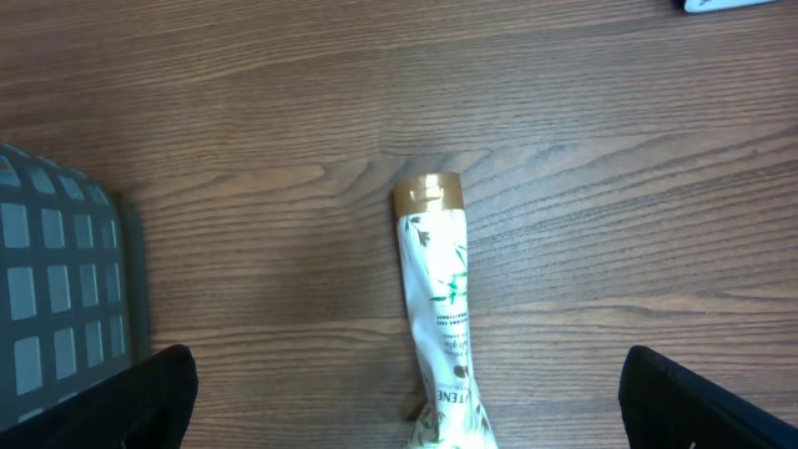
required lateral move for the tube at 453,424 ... Right
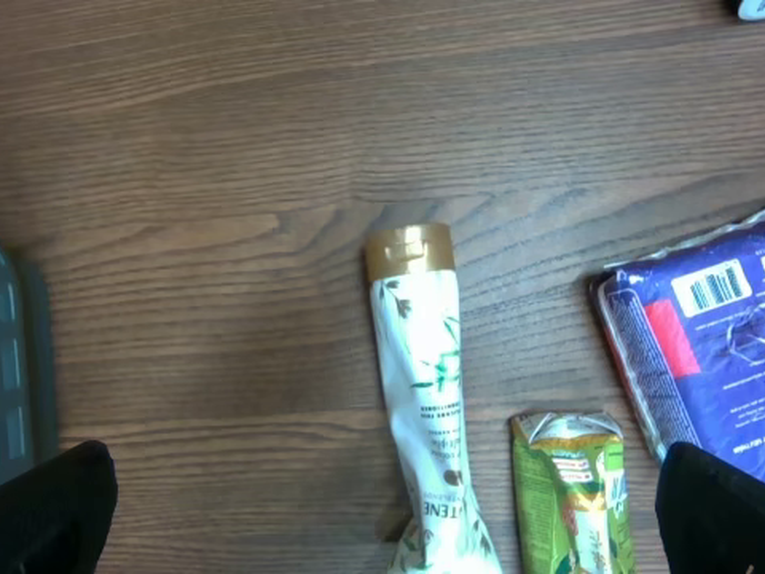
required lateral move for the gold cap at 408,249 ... Right
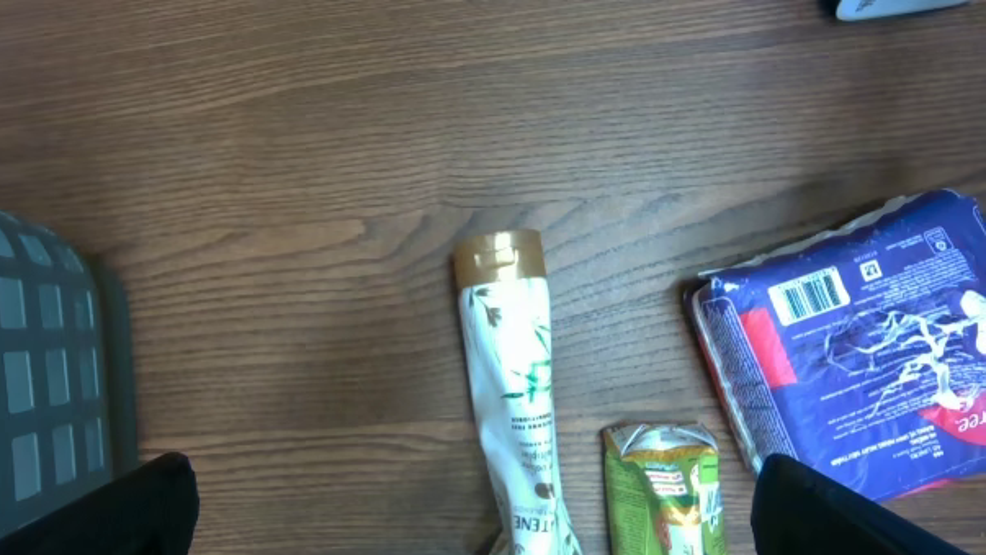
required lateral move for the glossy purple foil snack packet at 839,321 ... Right
